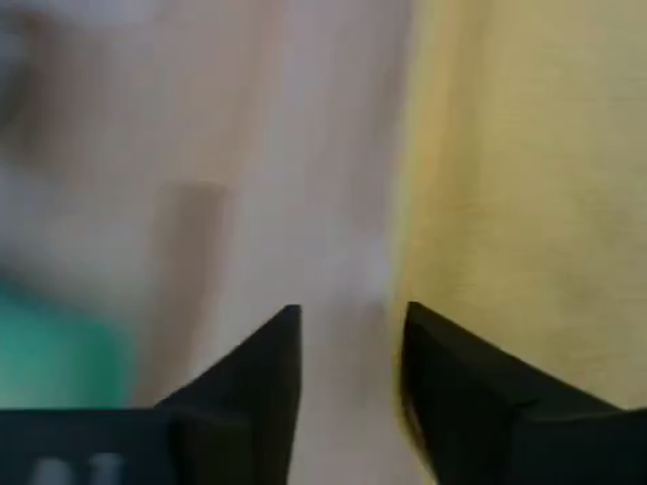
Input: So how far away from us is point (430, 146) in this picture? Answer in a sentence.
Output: Judging by eye, point (430, 146) is 0.139 metres from the camera.
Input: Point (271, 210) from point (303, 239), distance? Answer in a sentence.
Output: The real-world distance between point (271, 210) and point (303, 239) is approximately 0.017 metres.
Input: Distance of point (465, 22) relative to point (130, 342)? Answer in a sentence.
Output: The Euclidean distance from point (130, 342) to point (465, 22) measures 0.170 metres.
